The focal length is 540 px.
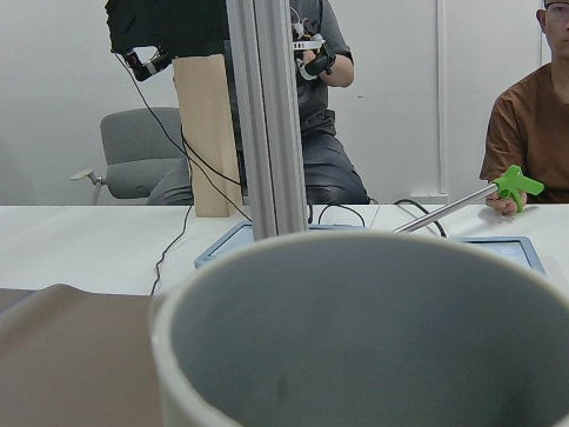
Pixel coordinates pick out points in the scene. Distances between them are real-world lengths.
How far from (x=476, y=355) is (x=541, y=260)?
93.0 centimetres

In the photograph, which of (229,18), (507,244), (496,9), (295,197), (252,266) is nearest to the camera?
(252,266)

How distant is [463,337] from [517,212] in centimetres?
115.6

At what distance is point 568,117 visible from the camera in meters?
1.39

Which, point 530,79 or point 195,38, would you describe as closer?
point 195,38

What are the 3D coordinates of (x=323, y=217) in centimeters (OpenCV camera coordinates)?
(9.3, 0.8, 128.2)

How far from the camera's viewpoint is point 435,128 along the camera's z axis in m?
2.43

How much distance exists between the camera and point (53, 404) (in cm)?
55.9

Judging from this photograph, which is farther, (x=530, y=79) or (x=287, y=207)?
(x=530, y=79)

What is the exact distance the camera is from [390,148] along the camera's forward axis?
251.7cm

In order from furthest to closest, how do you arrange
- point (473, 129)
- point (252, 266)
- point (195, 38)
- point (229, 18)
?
point (473, 129), point (195, 38), point (229, 18), point (252, 266)

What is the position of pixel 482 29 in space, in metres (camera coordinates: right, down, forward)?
(0.844, -0.782, 2.244)

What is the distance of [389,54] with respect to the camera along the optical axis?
237.7 centimetres

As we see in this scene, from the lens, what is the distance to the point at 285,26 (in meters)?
0.57

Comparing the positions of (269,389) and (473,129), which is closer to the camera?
(269,389)

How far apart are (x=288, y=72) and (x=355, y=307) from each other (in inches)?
18.37

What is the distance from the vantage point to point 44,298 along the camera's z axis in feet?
2.57

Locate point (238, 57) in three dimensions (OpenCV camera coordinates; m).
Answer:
(-0.050, -0.169, 0.583)

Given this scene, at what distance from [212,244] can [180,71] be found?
1.385 feet

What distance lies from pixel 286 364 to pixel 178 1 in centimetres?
122.7

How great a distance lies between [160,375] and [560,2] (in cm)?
148.2

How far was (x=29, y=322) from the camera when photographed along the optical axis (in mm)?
725

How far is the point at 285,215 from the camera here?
2.065 ft
